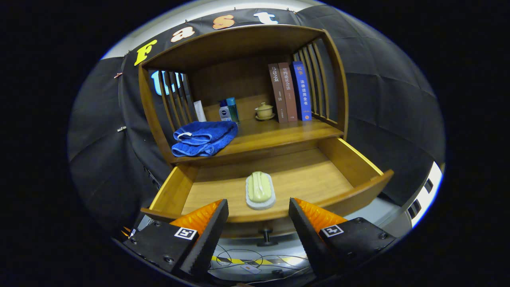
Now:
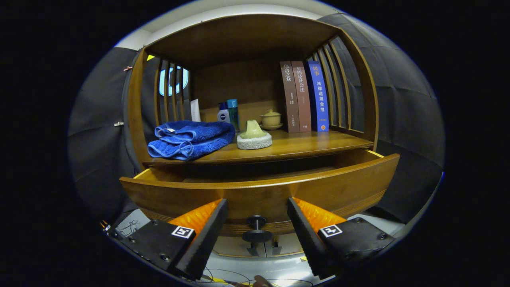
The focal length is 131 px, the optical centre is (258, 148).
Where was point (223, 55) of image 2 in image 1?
[216, 58]
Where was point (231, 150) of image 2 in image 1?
[238, 143]
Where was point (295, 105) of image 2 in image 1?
[282, 101]
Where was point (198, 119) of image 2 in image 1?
[203, 118]
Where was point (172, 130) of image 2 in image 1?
[190, 134]
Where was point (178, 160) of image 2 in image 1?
[201, 156]
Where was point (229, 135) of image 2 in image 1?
[233, 130]
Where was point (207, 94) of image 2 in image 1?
[206, 92]
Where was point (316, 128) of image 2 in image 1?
[301, 118]
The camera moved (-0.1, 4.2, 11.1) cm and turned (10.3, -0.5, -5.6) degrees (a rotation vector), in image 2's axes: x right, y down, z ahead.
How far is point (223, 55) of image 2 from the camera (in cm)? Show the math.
Match in image 1: (216, 58)
Lens distortion: too large to triangulate
Depth ≈ 37.2 cm
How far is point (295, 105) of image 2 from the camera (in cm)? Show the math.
Match in image 1: (282, 101)
Lens distortion: too large to triangulate
Depth ≈ 36.0 cm
